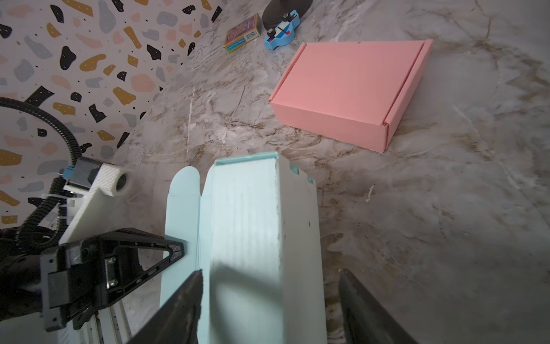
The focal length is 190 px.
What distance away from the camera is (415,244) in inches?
6.47

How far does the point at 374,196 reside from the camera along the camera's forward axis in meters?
0.194

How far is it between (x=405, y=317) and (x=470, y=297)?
4.6 centimetres

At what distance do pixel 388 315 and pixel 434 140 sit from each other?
7.41 inches

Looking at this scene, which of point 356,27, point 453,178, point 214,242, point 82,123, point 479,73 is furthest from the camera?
point 82,123

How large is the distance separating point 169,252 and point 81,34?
1.950ft

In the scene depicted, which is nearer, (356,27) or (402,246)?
(402,246)

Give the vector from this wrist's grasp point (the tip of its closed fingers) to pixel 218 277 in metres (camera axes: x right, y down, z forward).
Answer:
(-0.024, -0.001, 0.001)

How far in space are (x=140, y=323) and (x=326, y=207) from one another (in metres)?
0.291

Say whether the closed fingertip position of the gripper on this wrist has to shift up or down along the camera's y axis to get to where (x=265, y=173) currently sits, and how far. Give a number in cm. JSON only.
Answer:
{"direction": "up", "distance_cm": 4.9}

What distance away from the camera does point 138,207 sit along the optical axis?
0.380 metres

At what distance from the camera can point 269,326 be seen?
0.271 feet

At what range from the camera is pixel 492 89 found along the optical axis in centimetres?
18.5

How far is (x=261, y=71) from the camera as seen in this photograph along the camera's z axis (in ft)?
1.232

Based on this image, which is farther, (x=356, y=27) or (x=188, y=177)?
(x=356, y=27)

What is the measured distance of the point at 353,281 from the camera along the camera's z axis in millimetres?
82

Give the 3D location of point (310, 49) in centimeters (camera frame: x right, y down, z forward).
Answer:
(5.6, -15.6, 26.7)

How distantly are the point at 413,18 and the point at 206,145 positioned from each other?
36.0 centimetres

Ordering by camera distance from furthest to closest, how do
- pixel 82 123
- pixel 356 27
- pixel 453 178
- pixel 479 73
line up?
pixel 82 123, pixel 356 27, pixel 479 73, pixel 453 178

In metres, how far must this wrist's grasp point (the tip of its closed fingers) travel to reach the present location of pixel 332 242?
0.120

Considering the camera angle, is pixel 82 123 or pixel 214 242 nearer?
pixel 214 242

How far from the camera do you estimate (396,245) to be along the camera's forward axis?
170 millimetres

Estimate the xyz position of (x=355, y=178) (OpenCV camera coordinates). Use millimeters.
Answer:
(93, 8, 210)

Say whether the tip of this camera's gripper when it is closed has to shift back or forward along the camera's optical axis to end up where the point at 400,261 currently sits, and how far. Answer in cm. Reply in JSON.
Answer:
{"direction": "forward", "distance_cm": 7.0}

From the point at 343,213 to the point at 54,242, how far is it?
296 millimetres

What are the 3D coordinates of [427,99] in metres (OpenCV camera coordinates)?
(0.171, -0.072, 0.209)

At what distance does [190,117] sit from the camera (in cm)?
42.8
